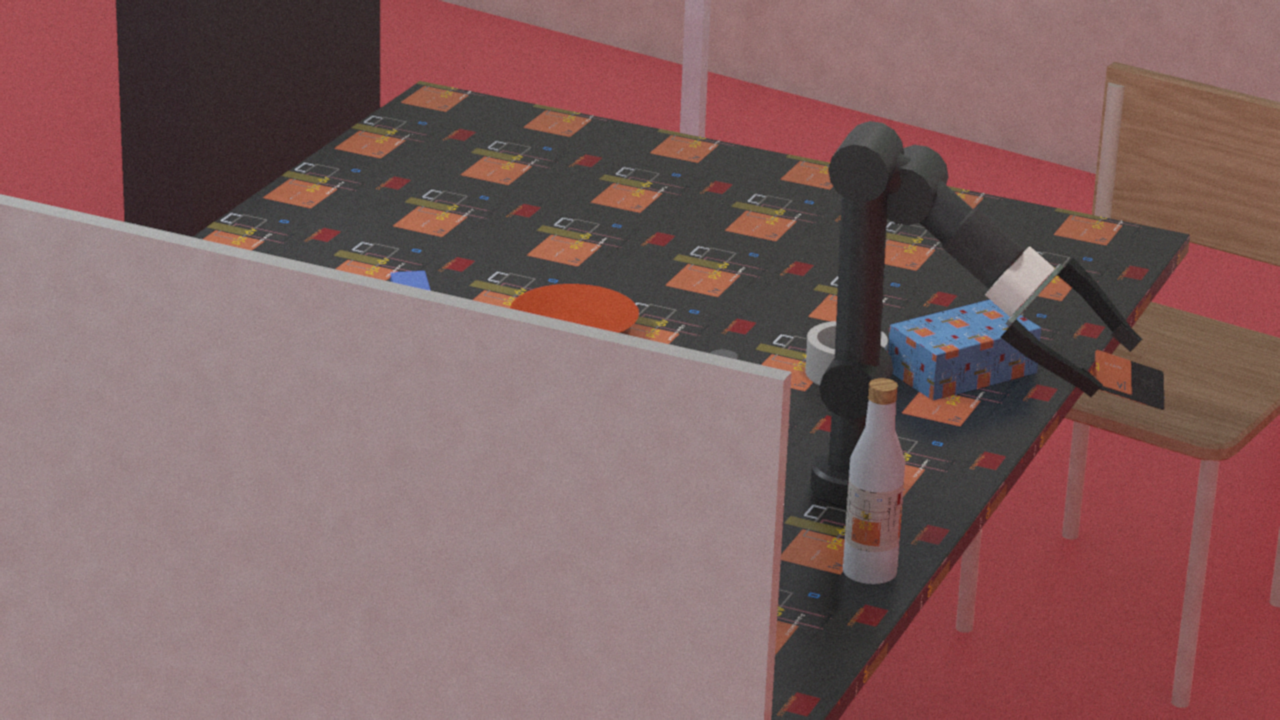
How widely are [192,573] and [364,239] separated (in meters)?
1.107

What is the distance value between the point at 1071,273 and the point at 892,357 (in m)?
0.442

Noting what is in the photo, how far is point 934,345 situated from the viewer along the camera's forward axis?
158.42 inches

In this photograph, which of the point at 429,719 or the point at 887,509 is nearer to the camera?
the point at 429,719

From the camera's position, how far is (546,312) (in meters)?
4.209

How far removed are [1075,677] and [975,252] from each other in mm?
1671

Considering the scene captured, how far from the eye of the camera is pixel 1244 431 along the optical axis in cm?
492.6

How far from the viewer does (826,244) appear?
14.579 ft

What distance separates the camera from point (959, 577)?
542.5cm

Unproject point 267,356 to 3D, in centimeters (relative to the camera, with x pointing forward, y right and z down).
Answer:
(322.1, -36.6, -0.3)

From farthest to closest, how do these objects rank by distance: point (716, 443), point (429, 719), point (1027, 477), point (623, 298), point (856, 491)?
point (1027, 477) → point (623, 298) → point (856, 491) → point (429, 719) → point (716, 443)

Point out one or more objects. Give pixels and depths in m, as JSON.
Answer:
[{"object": "plate", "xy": [580, 306], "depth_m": 4.225}, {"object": "card", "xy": [1130, 380], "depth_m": 3.640}]

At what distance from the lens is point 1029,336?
3.597 metres

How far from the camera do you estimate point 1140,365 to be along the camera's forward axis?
12.002ft

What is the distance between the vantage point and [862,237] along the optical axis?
3.645 m

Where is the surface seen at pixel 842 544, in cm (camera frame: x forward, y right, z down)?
(369.8, 22.8, 20.8)

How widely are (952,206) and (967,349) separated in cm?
42.0

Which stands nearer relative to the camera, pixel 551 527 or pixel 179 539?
pixel 551 527
